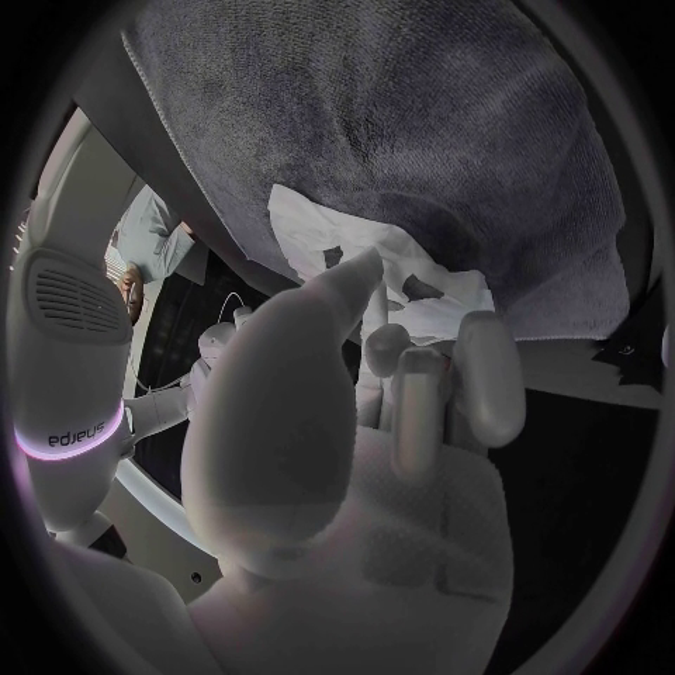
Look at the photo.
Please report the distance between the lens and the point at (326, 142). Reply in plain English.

Seen from the camera, the point at (326, 142) lies at a depth of 2.6 inches.

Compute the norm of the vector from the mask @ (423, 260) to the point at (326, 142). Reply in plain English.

Taking depth into account, the mask @ (423, 260) and the point at (326, 142) are 3.0 inches apart.

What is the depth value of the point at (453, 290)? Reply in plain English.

In this image, the depth of the point at (453, 290) is roughly 4.4 inches.

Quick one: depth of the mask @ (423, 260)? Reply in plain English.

The photo places the mask @ (423, 260) at a depth of 4.2 inches.

